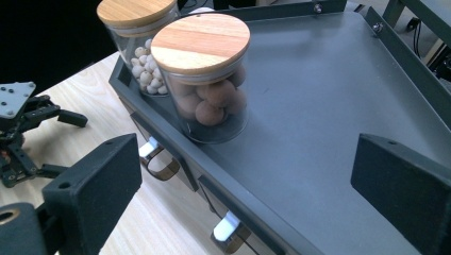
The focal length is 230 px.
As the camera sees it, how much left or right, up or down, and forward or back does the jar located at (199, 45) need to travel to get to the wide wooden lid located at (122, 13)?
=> Left by 6.9 cm, then up by 4.1 cm, then forward by 3.8 cm.
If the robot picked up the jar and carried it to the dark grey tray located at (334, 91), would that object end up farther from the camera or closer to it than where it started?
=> Farther.
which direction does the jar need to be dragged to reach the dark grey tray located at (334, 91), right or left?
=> Right.
